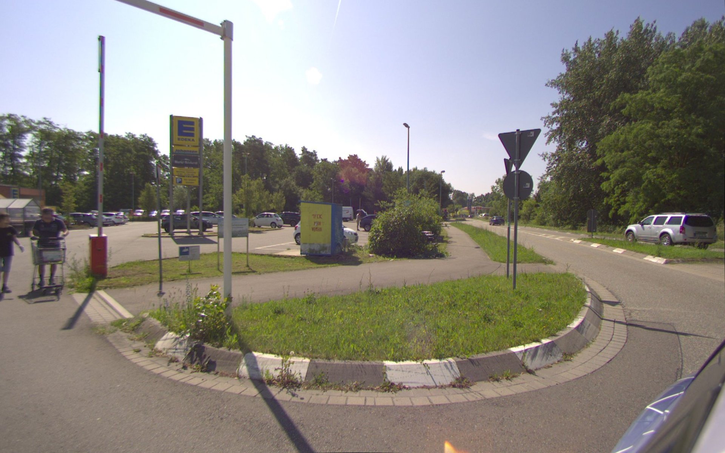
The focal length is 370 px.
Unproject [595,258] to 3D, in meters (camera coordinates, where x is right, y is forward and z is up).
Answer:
(9.20, 14.52, -1.34)

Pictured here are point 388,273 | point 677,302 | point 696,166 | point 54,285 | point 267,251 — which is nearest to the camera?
point 677,302

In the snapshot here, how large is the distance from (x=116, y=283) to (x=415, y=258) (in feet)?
34.5

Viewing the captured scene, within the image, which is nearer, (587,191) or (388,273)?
(388,273)

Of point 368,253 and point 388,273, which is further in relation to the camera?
point 368,253

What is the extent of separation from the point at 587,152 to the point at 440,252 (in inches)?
1129

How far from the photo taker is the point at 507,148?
764cm

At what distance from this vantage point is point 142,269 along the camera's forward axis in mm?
10965

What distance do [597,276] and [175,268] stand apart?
12258mm

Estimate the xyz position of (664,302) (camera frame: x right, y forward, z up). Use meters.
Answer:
(5.78, 7.08, -1.45)

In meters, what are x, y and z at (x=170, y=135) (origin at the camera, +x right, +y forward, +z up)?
(-12.80, 25.66, 5.70)

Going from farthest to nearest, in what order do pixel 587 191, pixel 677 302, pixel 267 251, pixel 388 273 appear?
pixel 587 191, pixel 267 251, pixel 388 273, pixel 677 302

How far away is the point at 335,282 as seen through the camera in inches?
364

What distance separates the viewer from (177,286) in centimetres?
870

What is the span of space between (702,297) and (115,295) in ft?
38.9

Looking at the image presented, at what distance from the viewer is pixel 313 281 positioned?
380 inches

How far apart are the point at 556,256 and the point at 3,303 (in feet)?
55.2

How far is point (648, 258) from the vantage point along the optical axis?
14.1m

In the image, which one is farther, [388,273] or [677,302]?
[388,273]

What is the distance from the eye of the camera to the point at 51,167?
7929 centimetres

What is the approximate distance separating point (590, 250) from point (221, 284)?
1637 centimetres

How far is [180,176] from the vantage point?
27.0 m

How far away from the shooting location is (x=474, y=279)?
9.21 m
